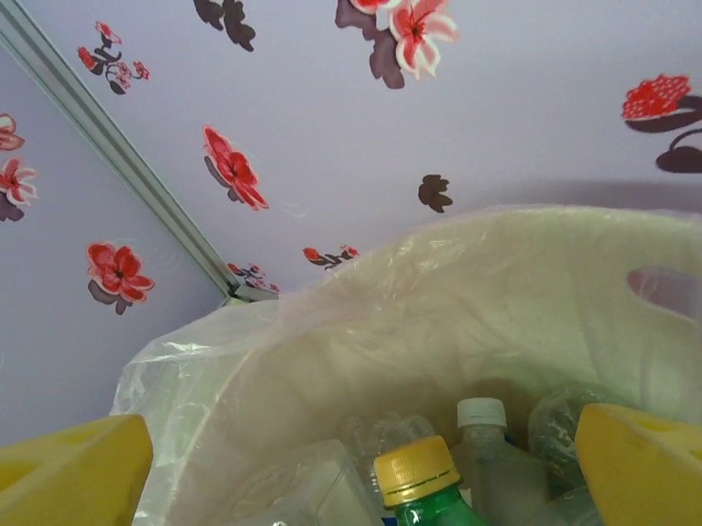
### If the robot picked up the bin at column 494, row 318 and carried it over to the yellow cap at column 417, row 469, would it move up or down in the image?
down

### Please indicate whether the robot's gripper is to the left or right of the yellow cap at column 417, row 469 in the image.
left

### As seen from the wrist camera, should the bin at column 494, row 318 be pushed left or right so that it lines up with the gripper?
left

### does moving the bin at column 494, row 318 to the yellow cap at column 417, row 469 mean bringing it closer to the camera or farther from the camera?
closer

